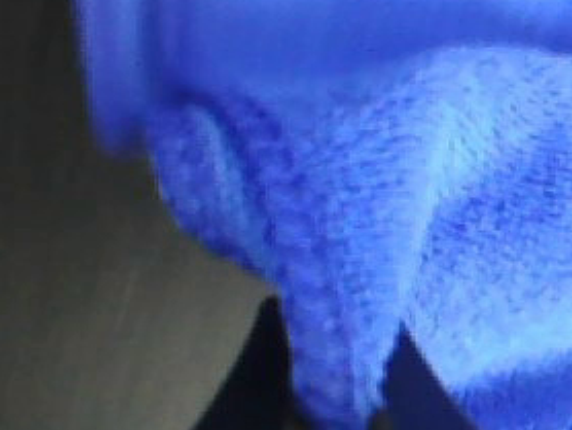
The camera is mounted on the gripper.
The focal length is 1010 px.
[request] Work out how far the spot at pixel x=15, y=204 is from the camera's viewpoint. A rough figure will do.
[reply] 17 cm.
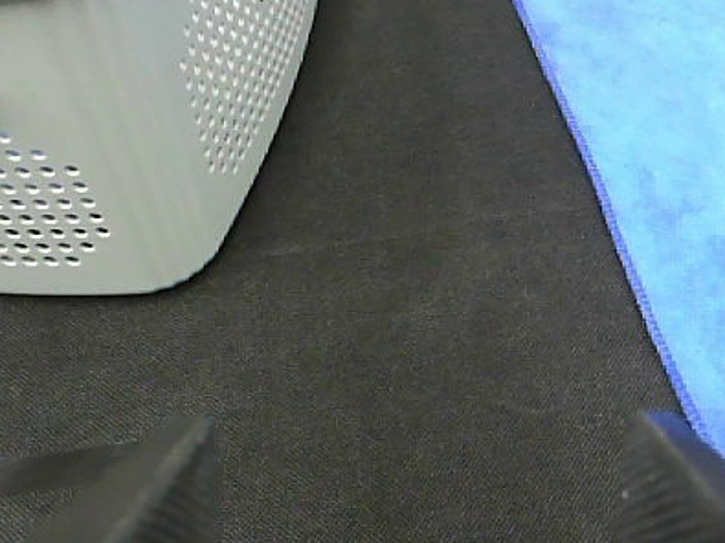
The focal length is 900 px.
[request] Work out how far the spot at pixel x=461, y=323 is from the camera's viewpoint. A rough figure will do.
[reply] 43 cm.
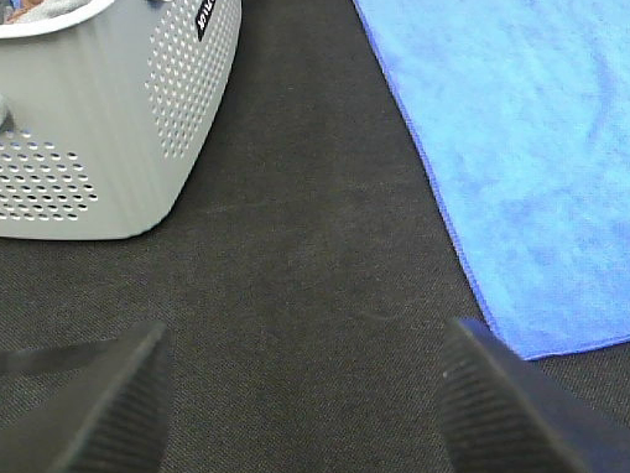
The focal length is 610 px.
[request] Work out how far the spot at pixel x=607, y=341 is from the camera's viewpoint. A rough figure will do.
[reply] 39 cm.
